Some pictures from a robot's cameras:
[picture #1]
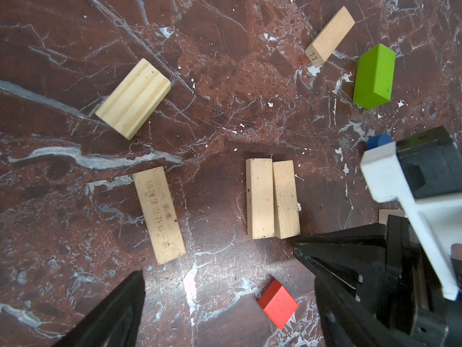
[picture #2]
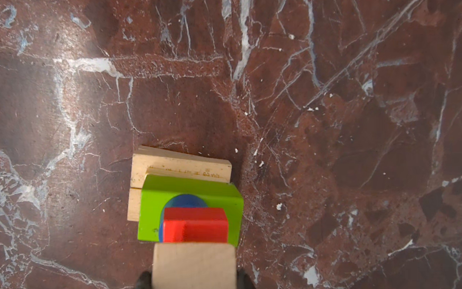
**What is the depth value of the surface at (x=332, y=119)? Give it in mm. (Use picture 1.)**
247 mm, roughly.

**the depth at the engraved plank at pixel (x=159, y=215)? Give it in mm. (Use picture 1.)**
Roughly 168 mm from the viewpoint.

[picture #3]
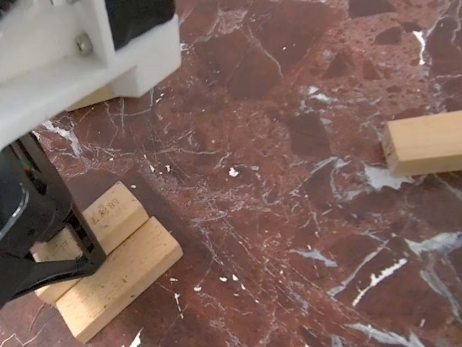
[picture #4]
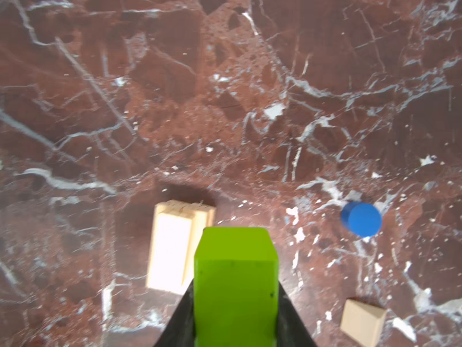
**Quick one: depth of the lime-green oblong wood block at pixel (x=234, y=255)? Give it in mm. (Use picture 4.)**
It's 68 mm away.

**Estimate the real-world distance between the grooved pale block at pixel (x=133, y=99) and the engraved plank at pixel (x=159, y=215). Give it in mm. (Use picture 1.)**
It's about 95 mm.

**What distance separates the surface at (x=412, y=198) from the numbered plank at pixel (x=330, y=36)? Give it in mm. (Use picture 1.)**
About 203 mm.

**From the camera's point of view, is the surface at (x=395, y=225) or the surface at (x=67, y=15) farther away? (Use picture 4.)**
The surface at (x=67, y=15) is further away.

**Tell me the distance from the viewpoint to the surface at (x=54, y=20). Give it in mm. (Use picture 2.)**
I'd say 168 mm.

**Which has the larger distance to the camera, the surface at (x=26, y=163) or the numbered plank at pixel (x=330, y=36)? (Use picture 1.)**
The farther one is the numbered plank at pixel (x=330, y=36).

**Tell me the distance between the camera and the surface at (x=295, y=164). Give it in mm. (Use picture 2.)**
Depth: 233 mm.

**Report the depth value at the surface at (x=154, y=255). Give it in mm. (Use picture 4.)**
About 171 mm from the camera.

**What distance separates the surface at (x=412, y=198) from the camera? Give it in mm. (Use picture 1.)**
It's about 118 mm away.

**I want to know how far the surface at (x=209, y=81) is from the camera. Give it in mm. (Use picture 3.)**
Somewhere near 291 mm.

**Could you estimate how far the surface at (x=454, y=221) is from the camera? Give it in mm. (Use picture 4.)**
Depth: 191 mm.

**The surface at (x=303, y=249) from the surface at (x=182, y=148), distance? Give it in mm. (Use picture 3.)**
Straight line: 99 mm.

